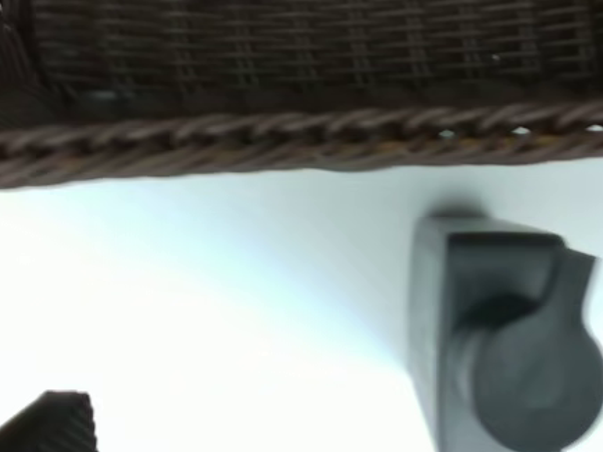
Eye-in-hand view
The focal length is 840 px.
**What distance is the spot at (x=509, y=341) from the camera at?**
18.5 cm

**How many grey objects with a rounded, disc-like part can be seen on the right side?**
Just one

**Any idea how far the surface at (x=263, y=367) is from the spot at (x=509, y=341)?**
15.0 cm

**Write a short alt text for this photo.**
Woven item with braided edge near a grey object

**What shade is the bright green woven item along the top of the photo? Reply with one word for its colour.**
Brown

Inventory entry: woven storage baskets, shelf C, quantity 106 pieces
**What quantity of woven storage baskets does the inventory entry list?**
106 pieces

